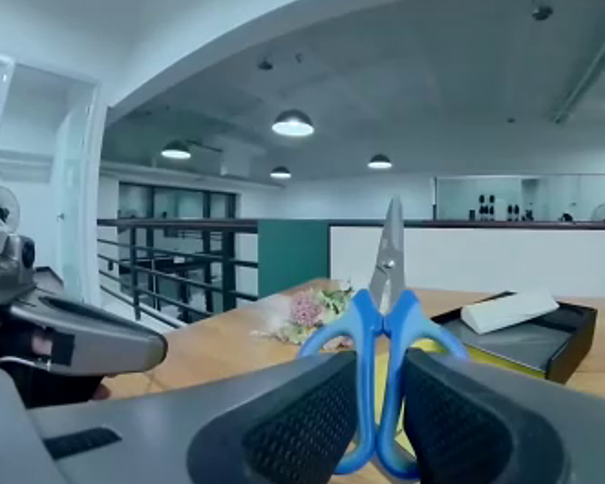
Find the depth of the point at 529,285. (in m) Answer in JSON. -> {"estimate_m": 0.66}
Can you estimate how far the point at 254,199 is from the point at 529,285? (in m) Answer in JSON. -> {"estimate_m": 5.72}
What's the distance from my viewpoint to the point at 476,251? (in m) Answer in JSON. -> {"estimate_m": 0.75}
